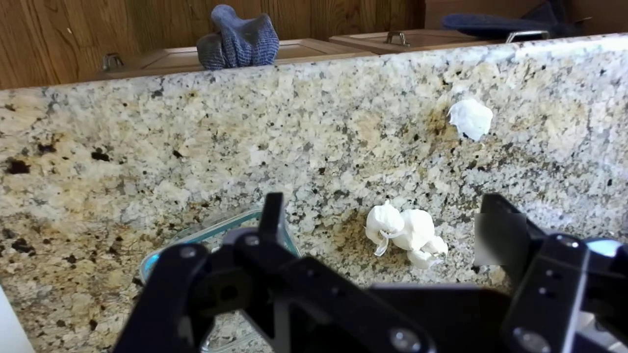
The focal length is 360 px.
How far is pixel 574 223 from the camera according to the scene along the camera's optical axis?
1.905ft

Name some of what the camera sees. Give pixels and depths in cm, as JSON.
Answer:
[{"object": "dish", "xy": [210, 234], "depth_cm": 38.0}, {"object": "towel", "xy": [239, 38], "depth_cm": 47.9}, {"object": "garlic", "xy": [414, 230], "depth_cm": 46.7}]

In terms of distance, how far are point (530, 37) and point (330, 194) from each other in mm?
419

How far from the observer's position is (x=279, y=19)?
4.078 feet

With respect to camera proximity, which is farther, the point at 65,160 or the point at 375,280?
the point at 375,280

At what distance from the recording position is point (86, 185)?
0.393 m

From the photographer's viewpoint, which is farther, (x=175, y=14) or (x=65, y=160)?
(x=175, y=14)

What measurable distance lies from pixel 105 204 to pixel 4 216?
0.100 m

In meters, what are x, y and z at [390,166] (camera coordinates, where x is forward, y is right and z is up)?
(0.467, 0.097, 0.014)

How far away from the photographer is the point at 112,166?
0.390 meters

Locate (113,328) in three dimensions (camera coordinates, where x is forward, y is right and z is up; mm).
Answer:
(471, -265, -198)

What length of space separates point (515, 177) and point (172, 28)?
3.600 feet

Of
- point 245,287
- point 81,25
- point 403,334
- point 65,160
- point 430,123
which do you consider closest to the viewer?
point 403,334

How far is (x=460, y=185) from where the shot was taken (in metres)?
0.502

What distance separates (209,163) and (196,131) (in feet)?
0.127

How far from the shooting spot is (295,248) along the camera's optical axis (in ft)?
1.581

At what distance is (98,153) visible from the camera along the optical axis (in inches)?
15.05

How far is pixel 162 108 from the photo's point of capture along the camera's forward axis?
0.379 m
